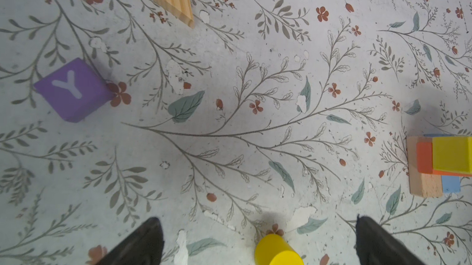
### From the wrist camera, does the yellow cylinder at pixel column 279, row 263 show up left or right of the gripper?
(A) right (B) left
A

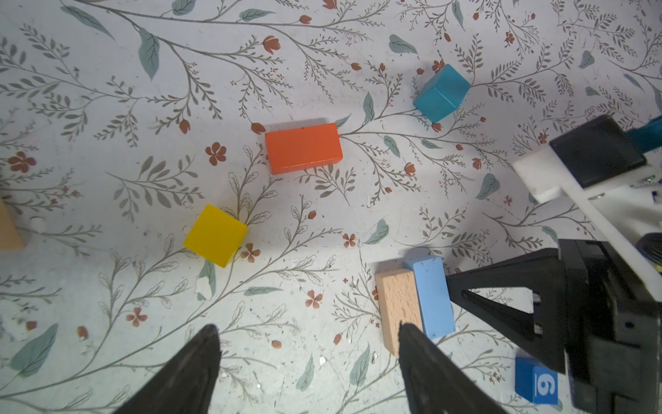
### From the wrist camera, does the teal cube at pixel column 441, row 92 show up left or right of the gripper?
(A) left (B) right
B

